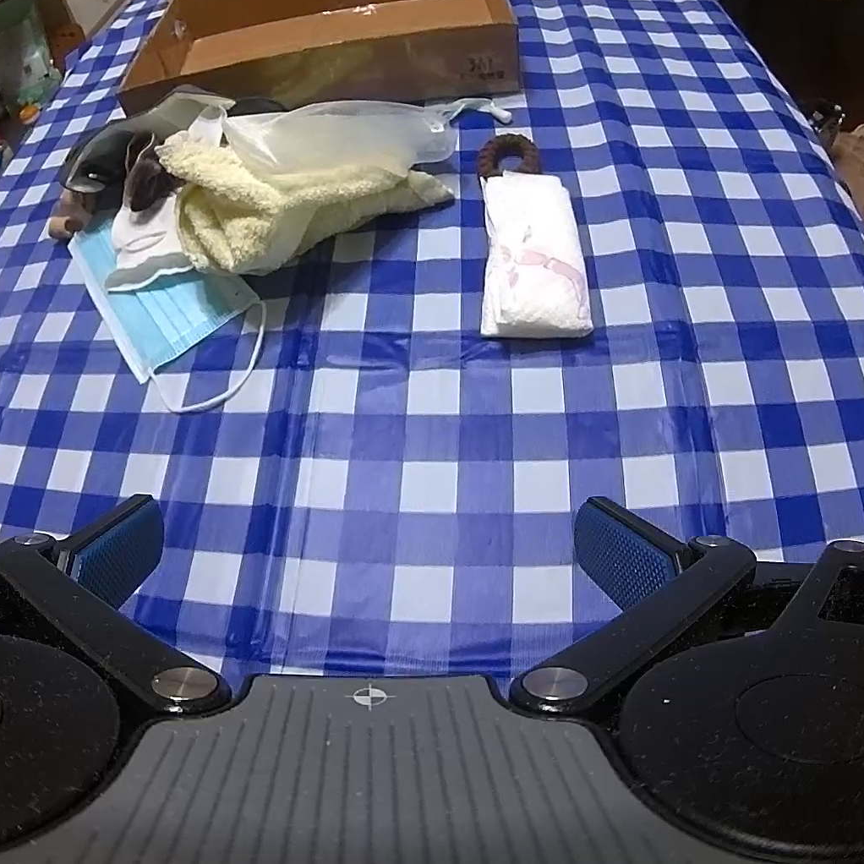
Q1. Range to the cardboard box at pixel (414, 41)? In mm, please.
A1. 443 millimeters

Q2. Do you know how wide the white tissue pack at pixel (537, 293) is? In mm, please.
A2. 55 millimeters

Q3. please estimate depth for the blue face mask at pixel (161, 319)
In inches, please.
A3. 15.8 inches

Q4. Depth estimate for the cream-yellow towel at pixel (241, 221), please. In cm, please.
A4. 33.8 centimeters

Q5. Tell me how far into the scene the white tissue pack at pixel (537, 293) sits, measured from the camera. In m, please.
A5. 0.335 meters

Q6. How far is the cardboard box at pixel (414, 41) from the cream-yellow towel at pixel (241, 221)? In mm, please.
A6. 222 millimeters

